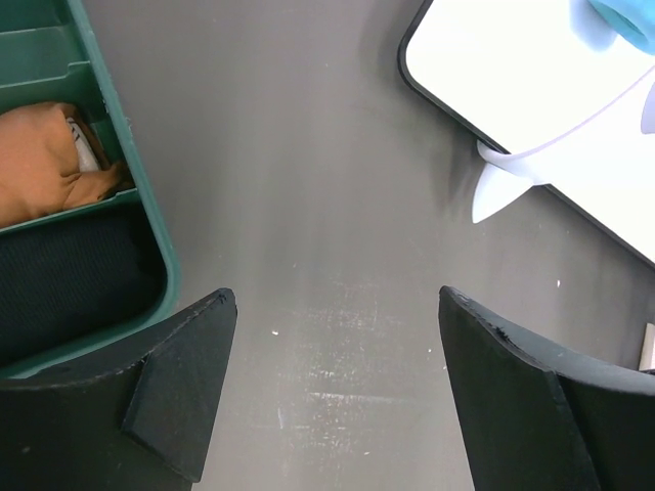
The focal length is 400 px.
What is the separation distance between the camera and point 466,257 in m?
0.342

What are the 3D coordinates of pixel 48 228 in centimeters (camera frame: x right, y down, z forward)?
(-13.0, -0.8, 18.0)

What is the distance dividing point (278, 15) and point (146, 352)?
10.97 inches

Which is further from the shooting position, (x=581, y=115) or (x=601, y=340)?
(x=601, y=340)

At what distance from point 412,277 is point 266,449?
167 millimetres

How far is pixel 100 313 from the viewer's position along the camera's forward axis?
0.616 ft

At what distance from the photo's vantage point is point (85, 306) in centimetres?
18.5

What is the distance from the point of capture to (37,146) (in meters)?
0.174

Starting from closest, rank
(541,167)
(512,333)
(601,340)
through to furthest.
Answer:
(512,333) < (541,167) < (601,340)

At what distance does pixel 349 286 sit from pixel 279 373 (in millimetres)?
80

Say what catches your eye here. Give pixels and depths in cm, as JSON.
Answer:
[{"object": "green tray", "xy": [113, 113], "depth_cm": 17.2}, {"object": "mustard-tan briefs", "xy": [41, 153], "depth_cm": 17.4}]

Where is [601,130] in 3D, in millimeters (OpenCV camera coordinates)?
(152, -66, 224)

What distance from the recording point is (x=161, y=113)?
259 mm

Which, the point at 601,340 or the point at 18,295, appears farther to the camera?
the point at 601,340

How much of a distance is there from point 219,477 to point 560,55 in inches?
15.71

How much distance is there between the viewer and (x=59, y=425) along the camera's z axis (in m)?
0.057

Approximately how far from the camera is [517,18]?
11.71 inches

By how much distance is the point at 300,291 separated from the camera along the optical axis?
289mm
